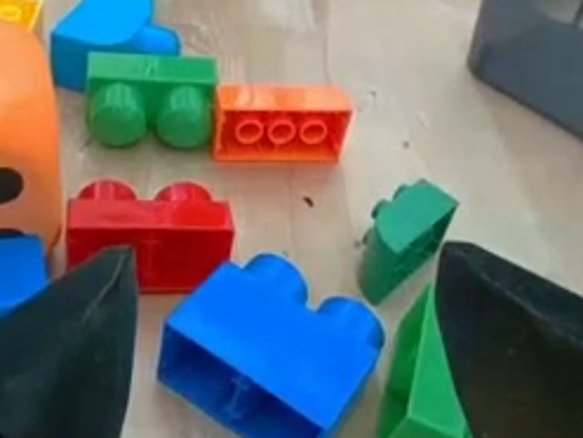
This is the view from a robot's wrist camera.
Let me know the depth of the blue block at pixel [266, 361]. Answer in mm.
~247 mm
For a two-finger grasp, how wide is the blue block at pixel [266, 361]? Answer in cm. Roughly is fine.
~6 cm
